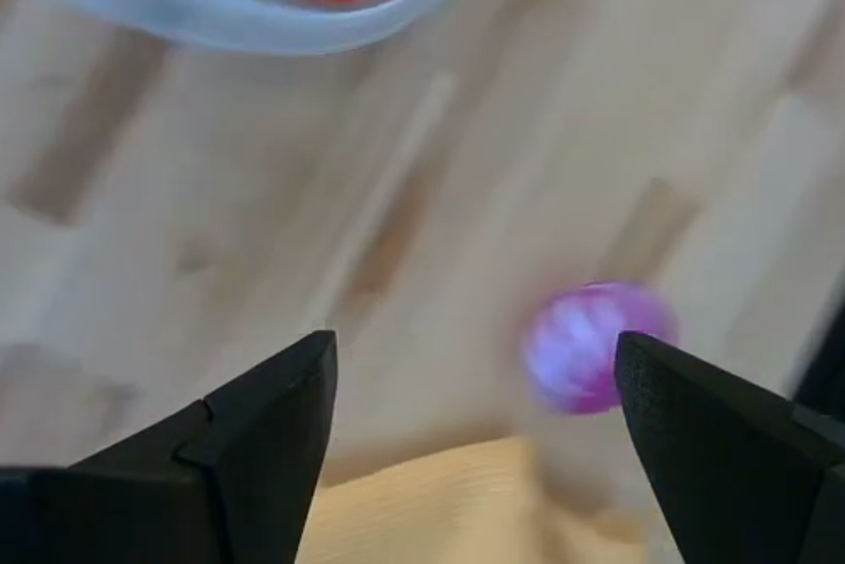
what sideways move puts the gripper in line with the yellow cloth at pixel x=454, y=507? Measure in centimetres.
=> 0.4 centimetres to the left, approximately.
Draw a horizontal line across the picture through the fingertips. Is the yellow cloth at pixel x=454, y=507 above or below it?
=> In the picture, the yellow cloth at pixel x=454, y=507 is below the fingertips.
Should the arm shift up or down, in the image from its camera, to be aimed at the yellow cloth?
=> Should be down.
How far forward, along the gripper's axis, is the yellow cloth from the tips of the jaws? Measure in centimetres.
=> That'd be 6.7 centimetres.
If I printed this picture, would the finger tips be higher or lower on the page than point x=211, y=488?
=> The finger tips are higher in the picture.
